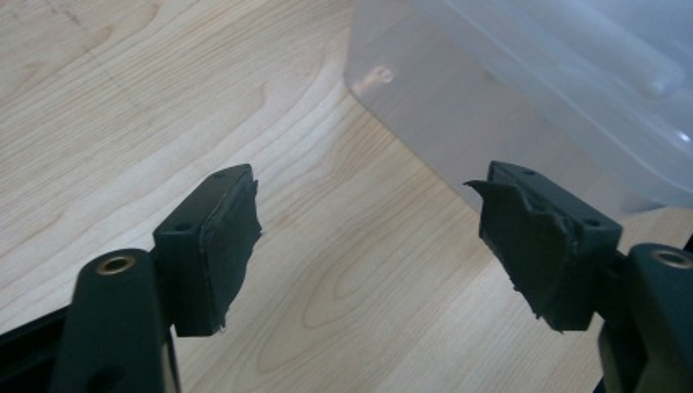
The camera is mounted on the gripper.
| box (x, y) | (525,90) |
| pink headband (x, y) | Not found |
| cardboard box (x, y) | No cardboard box in this image |
